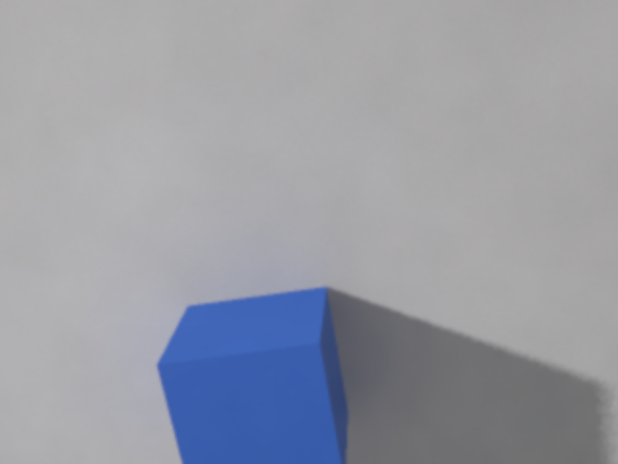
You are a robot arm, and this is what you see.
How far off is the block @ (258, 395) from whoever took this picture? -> 21.0cm
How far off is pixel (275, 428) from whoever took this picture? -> 21.2cm
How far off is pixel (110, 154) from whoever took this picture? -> 23.7cm
